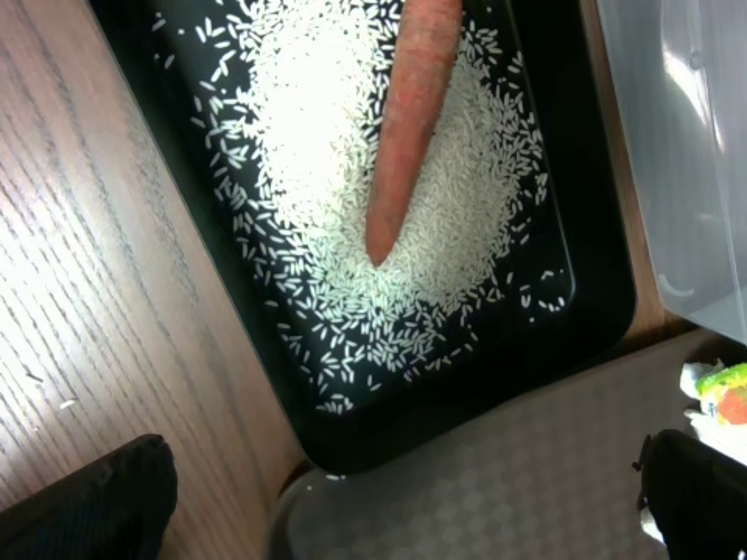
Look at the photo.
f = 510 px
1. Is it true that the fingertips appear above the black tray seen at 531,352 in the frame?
No
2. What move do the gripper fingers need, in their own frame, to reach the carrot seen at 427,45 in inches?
0.4 inches to the right; 2.7 inches up; 6.6 inches forward
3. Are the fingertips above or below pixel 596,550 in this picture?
Above
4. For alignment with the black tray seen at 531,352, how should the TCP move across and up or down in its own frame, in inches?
2.9 inches to the right; 3.7 inches down
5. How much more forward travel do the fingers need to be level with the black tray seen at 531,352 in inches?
Approx. 6.9 inches
